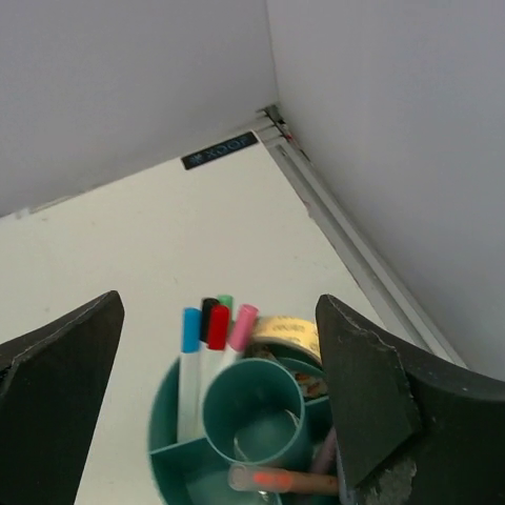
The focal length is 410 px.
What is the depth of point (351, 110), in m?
0.412
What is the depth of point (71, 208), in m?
0.576
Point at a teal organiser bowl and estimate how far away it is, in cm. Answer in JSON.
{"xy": [189, 472], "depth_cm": 30.2}
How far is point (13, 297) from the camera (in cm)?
49.7
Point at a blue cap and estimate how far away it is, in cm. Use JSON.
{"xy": [192, 315], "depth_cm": 28.5}
